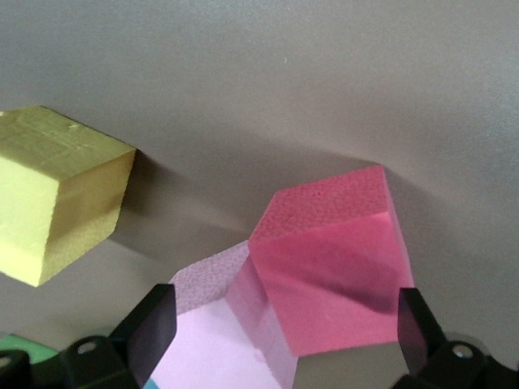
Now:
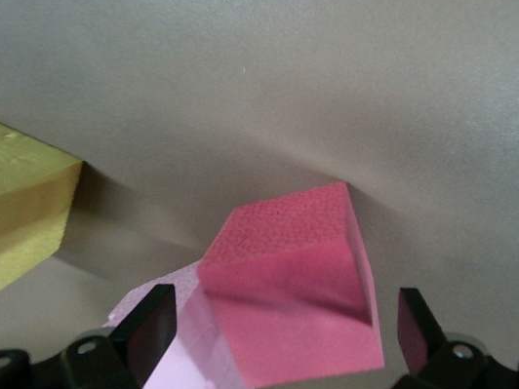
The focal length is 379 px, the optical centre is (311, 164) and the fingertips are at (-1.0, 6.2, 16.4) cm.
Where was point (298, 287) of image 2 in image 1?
[342, 258]
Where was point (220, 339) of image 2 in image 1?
[269, 309]
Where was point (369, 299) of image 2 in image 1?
[407, 273]
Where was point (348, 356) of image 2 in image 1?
[389, 326]
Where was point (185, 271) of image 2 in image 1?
[231, 251]
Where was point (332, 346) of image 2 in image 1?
[373, 316]
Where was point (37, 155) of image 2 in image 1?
[97, 143]
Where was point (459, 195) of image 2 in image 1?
[493, 177]
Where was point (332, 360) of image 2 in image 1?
[373, 330]
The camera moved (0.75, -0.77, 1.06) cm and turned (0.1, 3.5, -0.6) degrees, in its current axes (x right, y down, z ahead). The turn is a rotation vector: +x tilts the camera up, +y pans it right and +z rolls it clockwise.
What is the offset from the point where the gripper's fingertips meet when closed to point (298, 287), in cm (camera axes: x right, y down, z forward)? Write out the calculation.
Match in image 1: (342, 258)
Lens distortion: small
Corrected for the turn = (342, 258) rotated by (-0.1, -3.5, 0.6) degrees = (318, 259)
Parallax in y = 259 − 287 = -28 px
Pixels from centre = 259 − 164 = 95 px
Depth = (focal length × move down − pixels from centre × move ahead) ÷ parallax = (379 × (-0.77) − 95 × 1.06) ÷ (-28) = (-291.83 − 100.7) ÷ (-28) = -392.53 ÷ (-28) = 14.0 cm
Right of the camera = (x − centre x) × depth ÷ focal length = (298 − 311) × 14.0 ÷ 379 = -0.5 cm
Down from the camera = (y − centre y) × depth ÷ focal length = (287 − 164) × 14.0 ÷ 379 = 4.5 cm
From the fingertips = (right, down, depth) − fingertips = (-0.5, 4.5, 14.0) − (-1.0, 6.2, 16.4) = (0.5, -1.7, -2.4) cm
Between the fingers? no
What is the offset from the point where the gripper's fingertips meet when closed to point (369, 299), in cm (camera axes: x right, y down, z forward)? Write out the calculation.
Match in image 1: (407, 273)
Lens distortion: small
Corrected for the turn = (407, 273) rotated by (-0.1, -3.5, 0.6) degrees = (382, 273)
Parallax in y = 273 − 299 = -26 px
Pixels from centre = 273 − 164 = 109 px
Depth = (focal length × move down − pixels from centre × move ahead) ÷ parallax = (379 × (-0.77) − 109 × 1.06) ÷ (-26) = (-291.83 − 115.54) ÷ (-26) = -407.37 ÷ (-26) = 15.7 cm
Right of the camera = (x − centre x) × depth ÷ focal length = (369 − 311) × 15.7 ÷ 379 = 2.4 cm
Down from the camera = (y − centre y) × depth ÷ focal length = (299 − 164) × 15.7 ÷ 379 = 5.6 cm
From the fingertips = (right, down, depth) − fingertips = (2.4, 5.6, 15.7) − (-1.0, 6.2, 16.4) = (3.4, -0.6, -0.7) cm
Between the fingers? maybe
